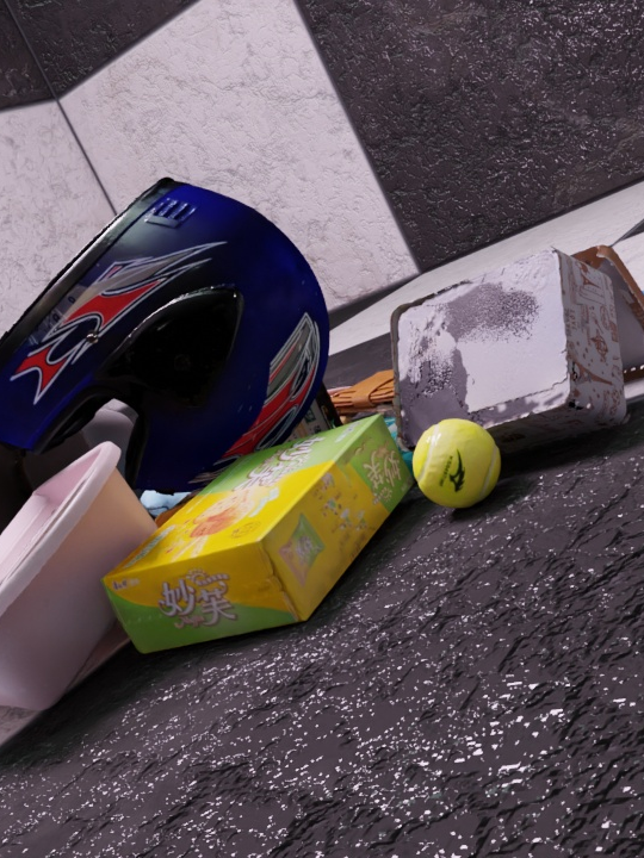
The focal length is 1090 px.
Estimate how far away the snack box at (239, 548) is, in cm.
83.9
